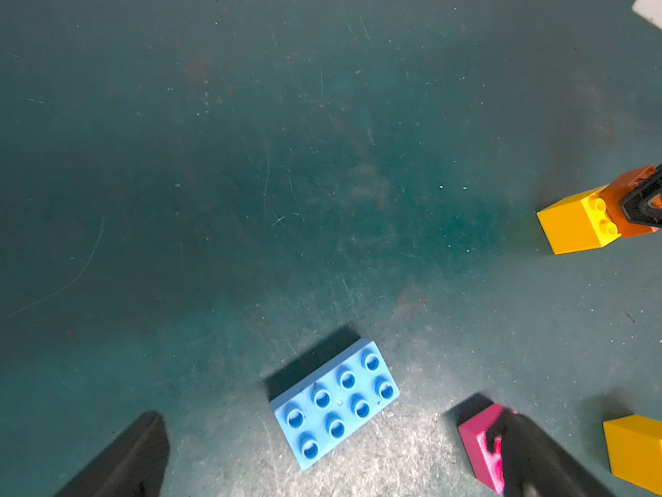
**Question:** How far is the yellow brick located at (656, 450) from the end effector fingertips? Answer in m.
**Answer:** Around 0.248 m to the yellow brick located at (656, 450).

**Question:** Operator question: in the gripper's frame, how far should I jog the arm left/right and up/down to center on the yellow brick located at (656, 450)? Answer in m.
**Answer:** To line the gripper up with the yellow brick located at (656, 450) in its own frame, it should move 0.196 m right and 0.128 m down.

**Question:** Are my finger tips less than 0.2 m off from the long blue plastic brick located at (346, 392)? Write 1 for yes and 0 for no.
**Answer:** 1

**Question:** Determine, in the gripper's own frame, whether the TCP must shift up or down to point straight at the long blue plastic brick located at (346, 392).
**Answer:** In gripper coordinates, pointing straight at the long blue plastic brick located at (346, 392) requires the gripper to move down.

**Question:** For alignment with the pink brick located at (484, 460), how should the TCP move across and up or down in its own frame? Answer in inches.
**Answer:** To line the gripper up with the pink brick located at (484, 460) in its own frame, it should move 3.4 in right and 4.7 in down.

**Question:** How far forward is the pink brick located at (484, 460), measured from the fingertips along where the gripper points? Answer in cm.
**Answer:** 7.2 cm in the pointing direction.

